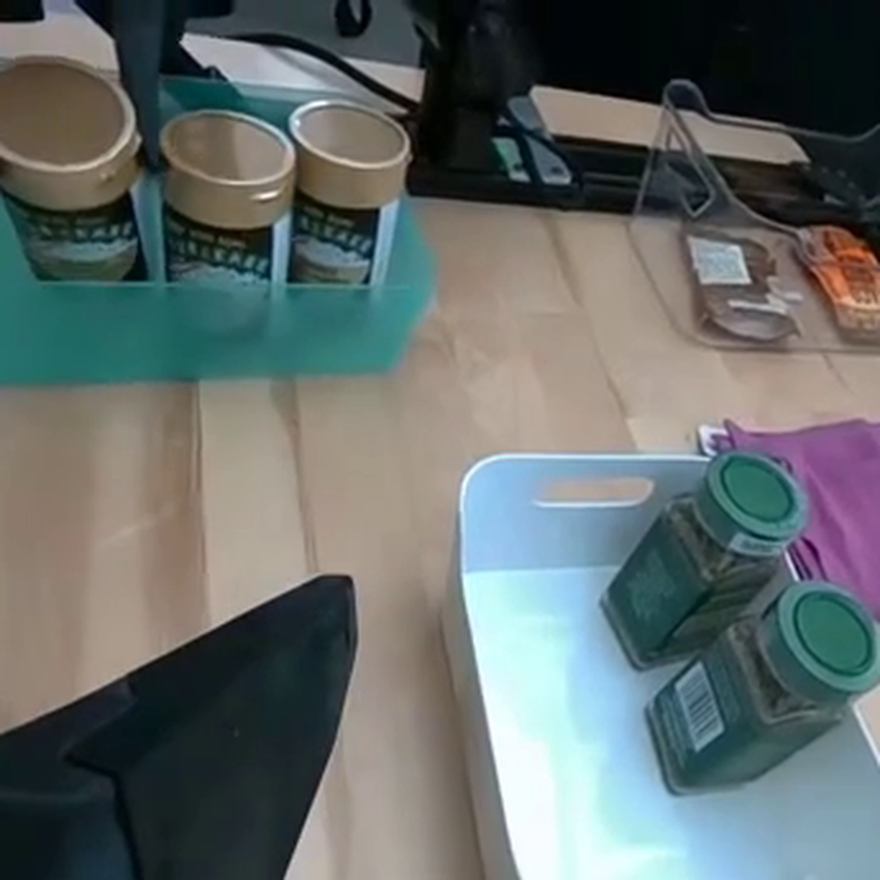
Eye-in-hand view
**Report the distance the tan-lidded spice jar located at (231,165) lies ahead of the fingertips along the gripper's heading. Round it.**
About 30 cm.

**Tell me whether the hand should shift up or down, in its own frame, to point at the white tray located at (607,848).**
For pointing at the white tray located at (607,848), the required vertical shift in the gripper's frame is down.

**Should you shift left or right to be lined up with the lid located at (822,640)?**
Right, no doubt.

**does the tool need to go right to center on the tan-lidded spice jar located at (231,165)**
No.

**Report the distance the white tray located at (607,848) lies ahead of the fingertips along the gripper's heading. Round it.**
The white tray located at (607,848): 16 cm.

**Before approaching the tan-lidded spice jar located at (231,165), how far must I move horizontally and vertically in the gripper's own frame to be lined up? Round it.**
You'd move 15 cm to the left and 5 cm up.

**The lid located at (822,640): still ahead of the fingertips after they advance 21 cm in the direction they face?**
No.

